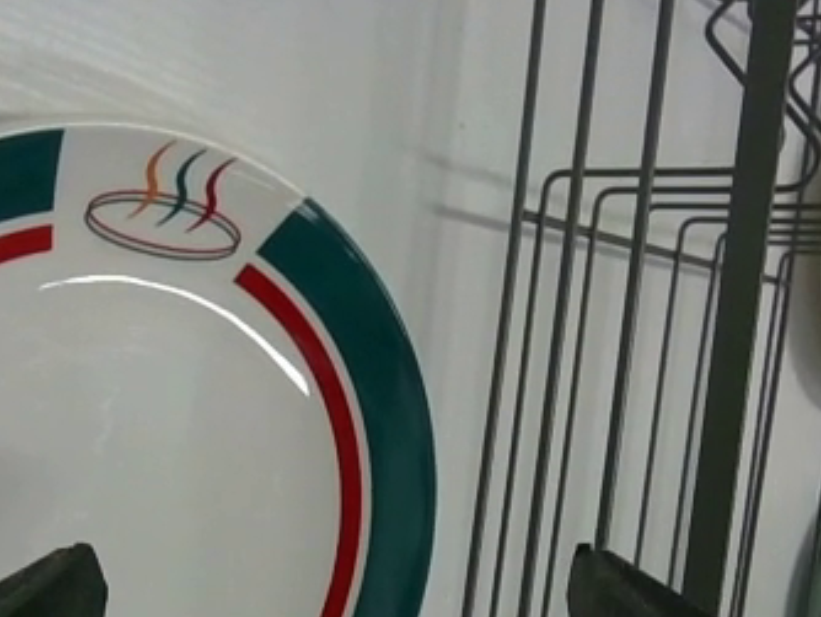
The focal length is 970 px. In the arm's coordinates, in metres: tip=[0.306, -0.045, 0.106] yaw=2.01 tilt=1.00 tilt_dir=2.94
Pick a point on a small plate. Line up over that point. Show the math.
Small plate: at (50, 337)
Spot straight below the gripper: (36, 490)
Gap right in the image ≈ 0.004 m
Gap up in the image ≈ 0.035 m
Image right, in the arm's axes = (cos(yaw), sin(yaw)) = (cos(2.01), sin(2.01)) = (-0.425, 0.905)
Image up, in the arm's axes = (-sin(yaw), cos(yaw)) = (-0.905, -0.425)
Move = gap right * image right + gap up * image up = 0.004 * (-0.425, 0.905) + 0.035 * (-0.905, -0.425) = (-0.033, -0.011) m
New position = tip + move = (0.306, -0.045) + (-0.033, -0.011) = (0.273, -0.056) m
Distance to move = sqrt((-0.033)^2 + (-0.011)^2) = 0.035 m
Lined up already (within 0.02 m)? 0.035 >= 0.02, so no
